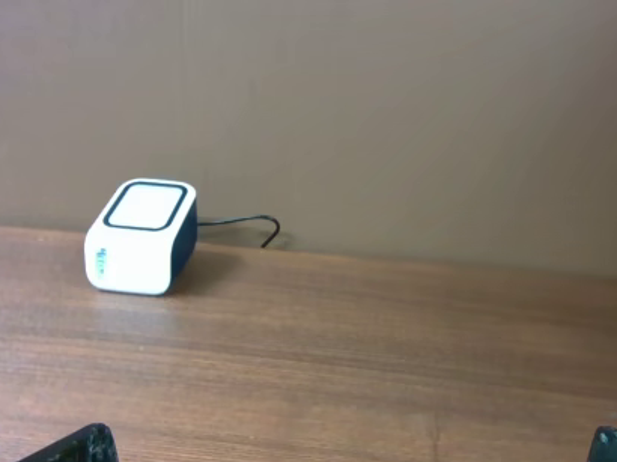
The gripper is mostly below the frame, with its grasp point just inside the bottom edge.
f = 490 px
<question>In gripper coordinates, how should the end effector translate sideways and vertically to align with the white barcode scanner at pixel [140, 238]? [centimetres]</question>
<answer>Move the gripper 21.4 centimetres to the left and 10.3 centimetres down.</answer>
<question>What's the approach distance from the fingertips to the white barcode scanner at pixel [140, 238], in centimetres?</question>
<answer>Approx. 38.2 centimetres.</answer>
